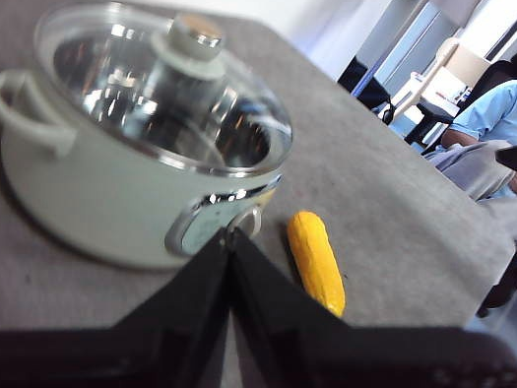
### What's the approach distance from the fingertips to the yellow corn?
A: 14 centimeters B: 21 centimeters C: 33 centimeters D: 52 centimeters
C

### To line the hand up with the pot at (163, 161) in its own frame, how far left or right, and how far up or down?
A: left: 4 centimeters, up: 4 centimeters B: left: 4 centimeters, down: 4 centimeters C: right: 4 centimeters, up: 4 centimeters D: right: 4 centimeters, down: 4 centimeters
B

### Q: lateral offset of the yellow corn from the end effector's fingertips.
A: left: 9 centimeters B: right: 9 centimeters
B

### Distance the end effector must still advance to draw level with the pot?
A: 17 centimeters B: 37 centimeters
A

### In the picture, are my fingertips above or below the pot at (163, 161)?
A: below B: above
A

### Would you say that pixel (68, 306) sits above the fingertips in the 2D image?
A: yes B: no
B

